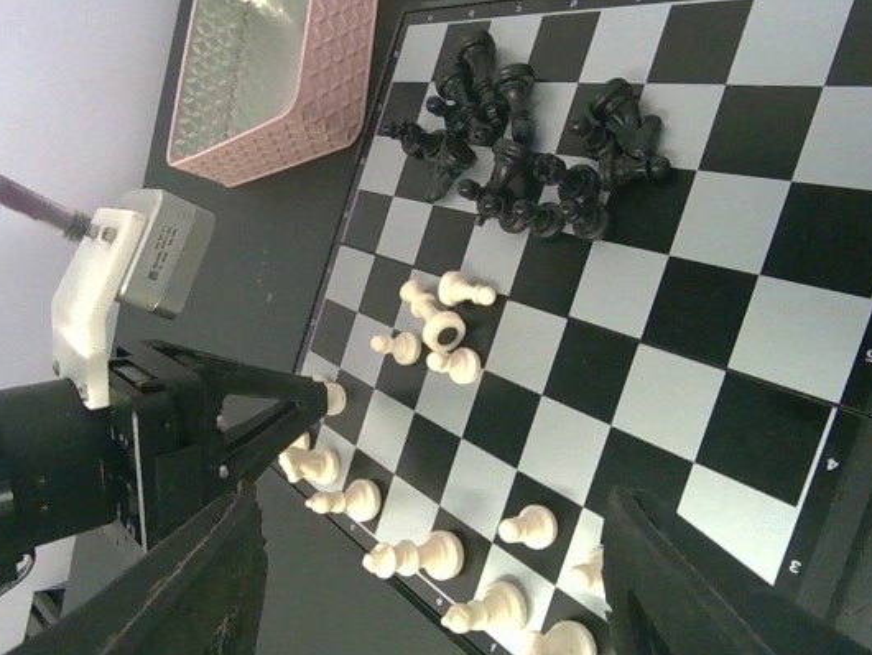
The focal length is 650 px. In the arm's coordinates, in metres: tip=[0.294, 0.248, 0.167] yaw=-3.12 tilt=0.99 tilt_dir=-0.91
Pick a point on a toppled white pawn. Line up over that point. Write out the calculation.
Toppled white pawn: pixel (504, 604)
Going straight down, the gripper lands at: (751, 506)
Error right in the picture ≈ -0.088 m
Error up in the picture ≈ -0.036 m
Picture right, in the arm's axes = (cos(yaw), sin(yaw)) = (cos(-3.12), sin(-3.12)) = (-1.000, -0.022)
Picture up, in the arm's axes = (-sin(yaw), cos(yaw)) = (0.022, -1.000)
Move = error right · picture right + error up · picture up = -0.088 · (-1.000, -0.022) + (-0.036) · (0.022, -1.000) = (0.087, 0.038) m
New position = tip + move = (0.294, 0.248) + (0.087, 0.038) = (0.381, 0.286) m
Distance to move = √(0.087² + 0.038²) = 0.095 m
Lined up before the move (within 0.02 m)? 0.095 ≥ 0.02, so no
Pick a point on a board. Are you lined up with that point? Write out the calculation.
Board: pixel (708, 357)
Going straight down, the gripper lands at: (751, 506)
Error right in the picture ≈ -0.007 m
Error up in the picture ≈ 0.047 m
Picture right, in the arm's axes = (cos(yaw), sin(yaw)) = (cos(-3.12), sin(-3.12)) = (-1.000, -0.022)
Picture up, in the arm's axes = (-sin(yaw), cos(yaw)) = (0.022, -1.000)
Move = error right · picture right + error up · picture up = -0.007 · (-1.000, -0.022) + 0.047 · (0.022, -1.000) = (0.008, -0.047) m
New position = tip + move = (0.294, 0.248) + (0.008, -0.047) = (0.302, 0.201) m
Distance to move = √(0.008² + (-0.047)²) = 0.048 m
Lined up (within 0.02 m)? 0.048 ≥ 0.02, so no
